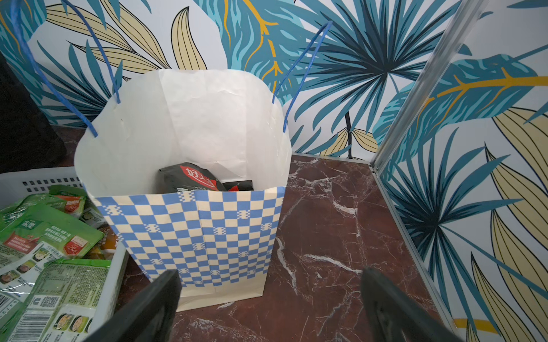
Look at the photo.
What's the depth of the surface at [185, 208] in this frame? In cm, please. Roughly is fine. 17 centimetres, roughly.
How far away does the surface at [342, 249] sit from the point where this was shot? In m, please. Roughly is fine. The surface at [342, 249] sits about 0.44 metres away.
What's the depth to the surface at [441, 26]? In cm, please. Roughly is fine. 46 centimetres, roughly.
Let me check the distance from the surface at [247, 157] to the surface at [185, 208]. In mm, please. That's roughly 319 millimetres.
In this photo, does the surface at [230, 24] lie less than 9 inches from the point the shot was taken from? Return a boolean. false
